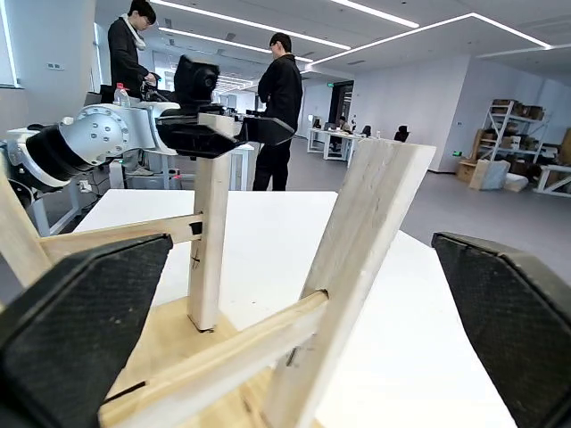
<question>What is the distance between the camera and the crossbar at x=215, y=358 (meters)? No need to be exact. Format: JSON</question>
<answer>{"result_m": 0.12}</answer>
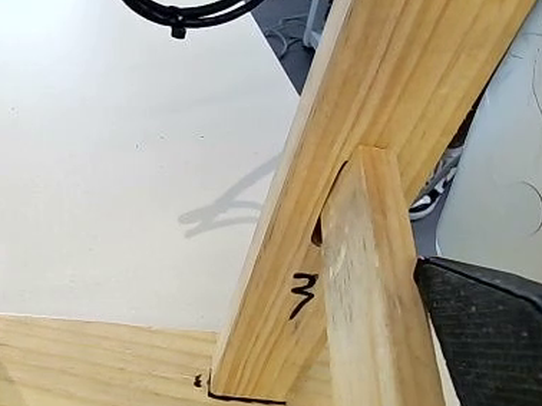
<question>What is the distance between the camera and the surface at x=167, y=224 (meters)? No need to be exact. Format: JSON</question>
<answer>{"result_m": 0.26}</answer>
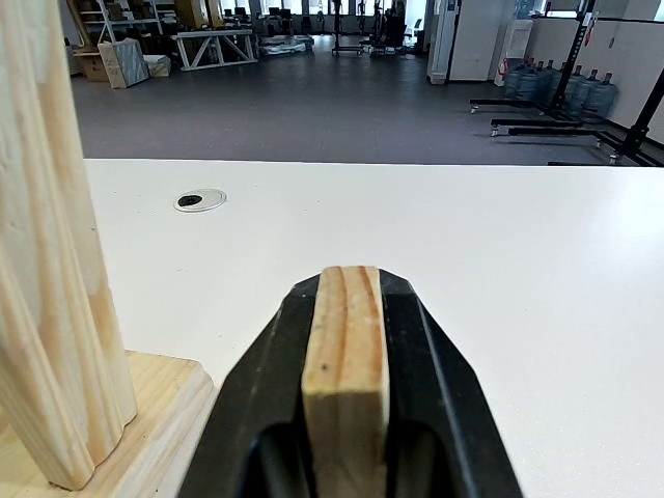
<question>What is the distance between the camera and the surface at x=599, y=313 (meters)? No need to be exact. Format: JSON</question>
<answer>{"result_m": 0.23}</answer>
